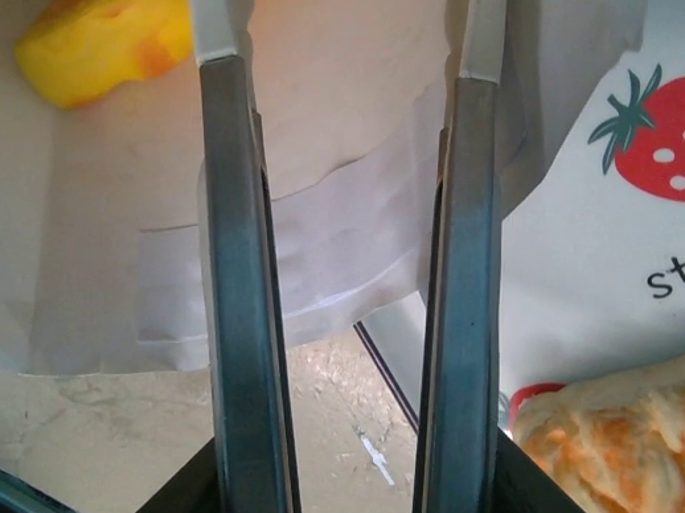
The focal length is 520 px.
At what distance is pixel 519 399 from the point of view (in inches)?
9.54

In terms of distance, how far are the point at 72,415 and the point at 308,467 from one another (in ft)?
0.58

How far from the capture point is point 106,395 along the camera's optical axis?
1.120 feet

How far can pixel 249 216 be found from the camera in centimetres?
7.1

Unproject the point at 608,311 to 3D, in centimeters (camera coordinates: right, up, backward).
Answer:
(11.6, -2.4, -22.3)

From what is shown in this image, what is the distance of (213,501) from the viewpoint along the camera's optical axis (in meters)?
0.08

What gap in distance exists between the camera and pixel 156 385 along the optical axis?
324 mm

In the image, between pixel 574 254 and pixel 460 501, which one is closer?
pixel 460 501

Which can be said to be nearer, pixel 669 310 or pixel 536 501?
pixel 536 501

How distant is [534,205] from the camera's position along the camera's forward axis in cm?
22.5

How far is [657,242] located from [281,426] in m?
0.20

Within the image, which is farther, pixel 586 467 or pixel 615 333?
pixel 615 333

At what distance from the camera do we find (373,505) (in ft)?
0.94

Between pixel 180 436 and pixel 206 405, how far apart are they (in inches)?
1.33

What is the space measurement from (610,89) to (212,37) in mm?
185

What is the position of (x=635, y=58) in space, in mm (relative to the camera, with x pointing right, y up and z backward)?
(116, 78, -202)

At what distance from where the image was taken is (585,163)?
215 mm
